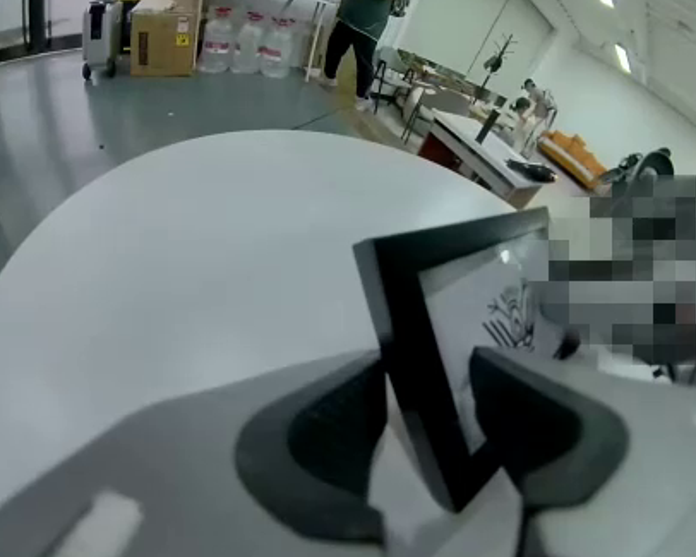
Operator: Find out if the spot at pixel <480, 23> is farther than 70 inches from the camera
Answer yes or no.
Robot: Yes.
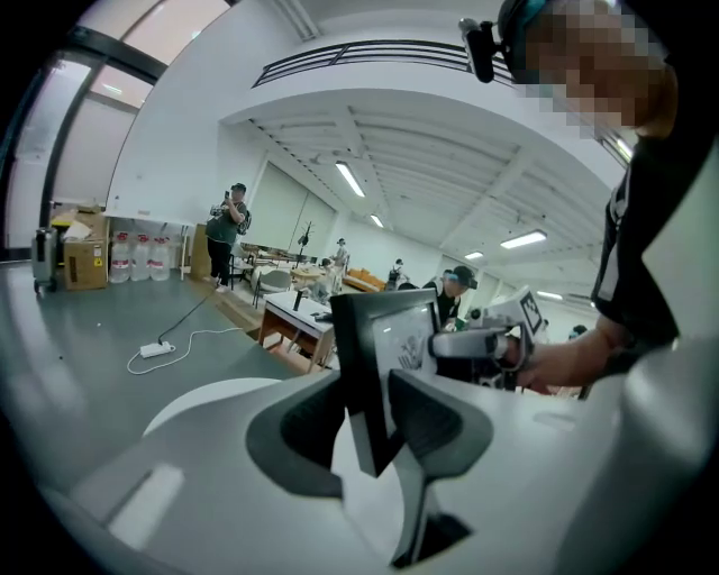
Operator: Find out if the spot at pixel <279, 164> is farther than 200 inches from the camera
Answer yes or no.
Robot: No.
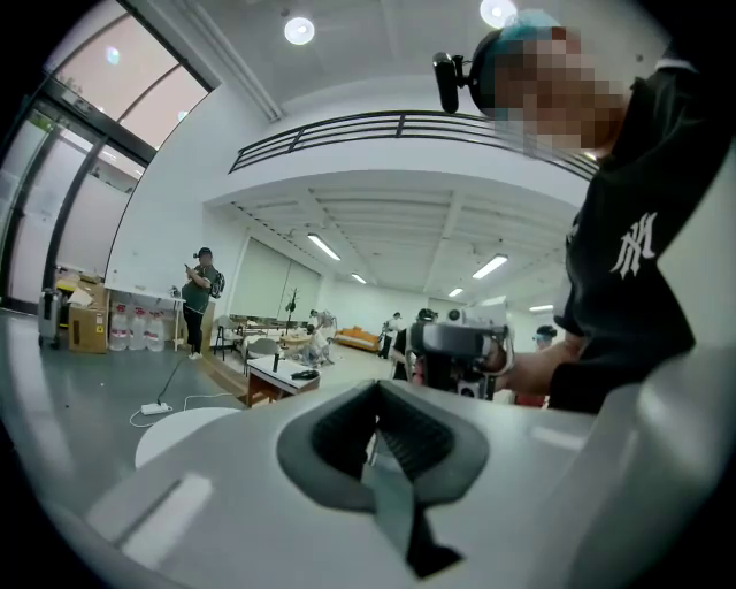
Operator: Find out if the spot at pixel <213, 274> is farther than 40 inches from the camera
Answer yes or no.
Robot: Yes.
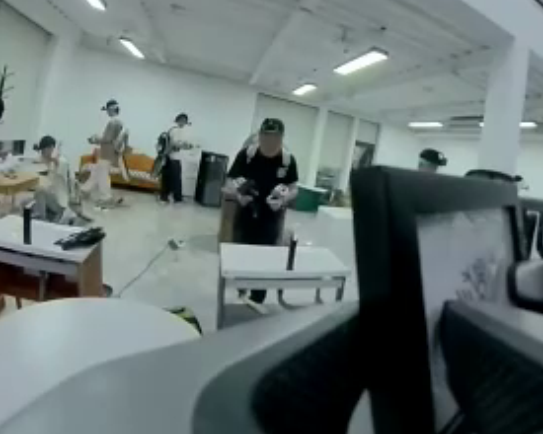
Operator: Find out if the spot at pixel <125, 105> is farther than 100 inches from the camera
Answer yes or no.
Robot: Yes.
